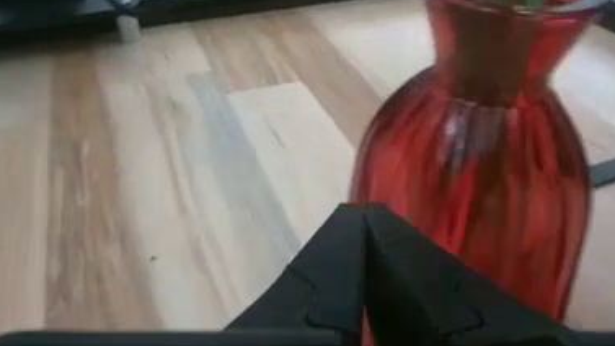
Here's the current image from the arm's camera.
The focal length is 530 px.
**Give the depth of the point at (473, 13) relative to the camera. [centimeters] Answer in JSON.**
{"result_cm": 9.5}

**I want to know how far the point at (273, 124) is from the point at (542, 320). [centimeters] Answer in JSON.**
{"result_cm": 20.4}

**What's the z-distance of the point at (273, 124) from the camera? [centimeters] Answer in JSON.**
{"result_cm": 25.8}

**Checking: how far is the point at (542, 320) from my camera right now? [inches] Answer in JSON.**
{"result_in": 2.5}

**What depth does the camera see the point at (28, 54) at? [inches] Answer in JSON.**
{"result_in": 12.3}

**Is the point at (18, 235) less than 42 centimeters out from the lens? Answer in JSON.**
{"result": true}

